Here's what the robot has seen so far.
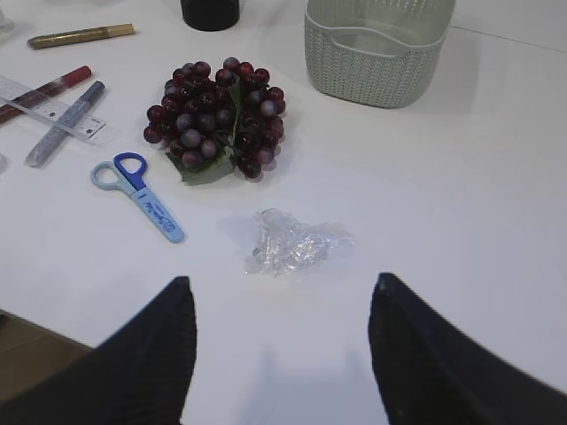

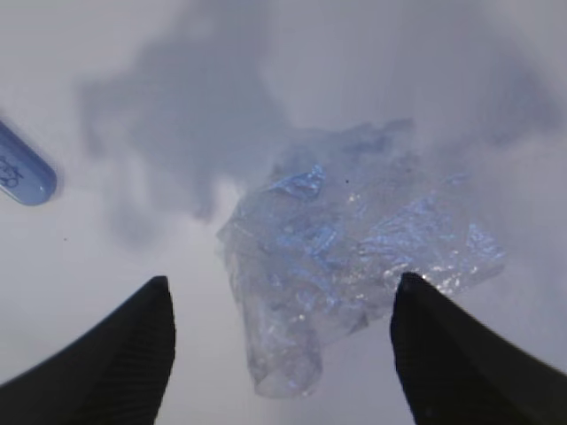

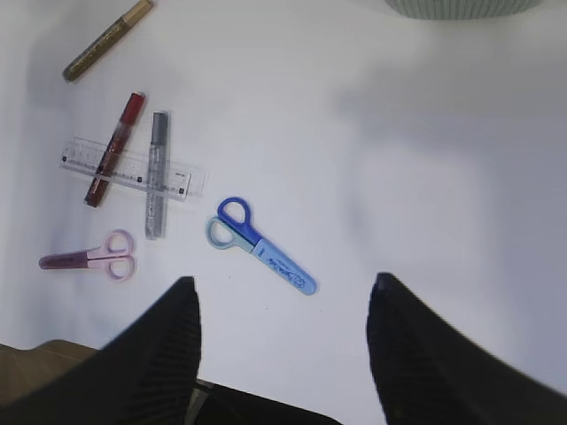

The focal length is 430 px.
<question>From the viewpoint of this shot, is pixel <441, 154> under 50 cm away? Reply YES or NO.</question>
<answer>YES</answer>
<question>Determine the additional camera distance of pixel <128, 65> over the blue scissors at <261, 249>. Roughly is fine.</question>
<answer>7 cm</answer>
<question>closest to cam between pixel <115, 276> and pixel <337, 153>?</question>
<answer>Pixel <337, 153></answer>
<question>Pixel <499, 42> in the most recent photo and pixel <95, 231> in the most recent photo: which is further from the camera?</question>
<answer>Pixel <95, 231> in the most recent photo</answer>
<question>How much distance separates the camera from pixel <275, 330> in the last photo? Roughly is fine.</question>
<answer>41 cm</answer>
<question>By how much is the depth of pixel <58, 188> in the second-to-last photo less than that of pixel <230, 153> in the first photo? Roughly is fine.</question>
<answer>27 cm</answer>
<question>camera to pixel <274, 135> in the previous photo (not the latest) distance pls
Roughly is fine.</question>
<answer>15 cm</answer>
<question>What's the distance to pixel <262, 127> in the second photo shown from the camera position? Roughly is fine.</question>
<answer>15 cm</answer>
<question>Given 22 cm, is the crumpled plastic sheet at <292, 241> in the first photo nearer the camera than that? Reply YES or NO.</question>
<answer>NO</answer>
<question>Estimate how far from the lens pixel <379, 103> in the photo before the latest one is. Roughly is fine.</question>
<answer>15 cm</answer>
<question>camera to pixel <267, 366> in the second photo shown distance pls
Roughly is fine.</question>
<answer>19 cm</answer>
